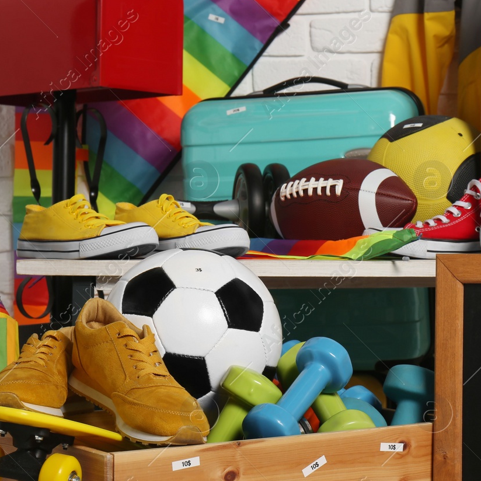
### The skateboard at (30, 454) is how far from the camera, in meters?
It's about 1.366 meters away.

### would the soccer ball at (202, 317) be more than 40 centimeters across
no

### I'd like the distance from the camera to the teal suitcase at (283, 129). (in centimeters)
The teal suitcase at (283, 129) sits about 210.4 centimeters away.

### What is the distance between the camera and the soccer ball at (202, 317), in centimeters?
The depth is 150.8 centimeters.

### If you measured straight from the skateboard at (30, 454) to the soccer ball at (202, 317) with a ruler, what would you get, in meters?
The distance is about 0.270 meters.

